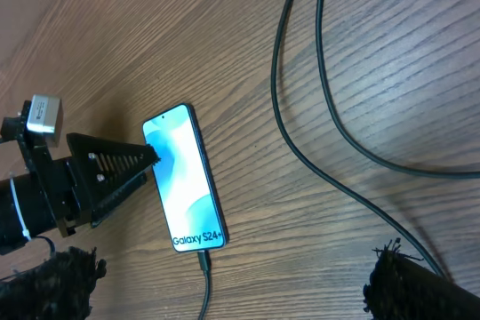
The phone — real length?
a. 28.7 centimeters b. 52.9 centimeters c. 15.6 centimeters d. 97.5 centimeters
c
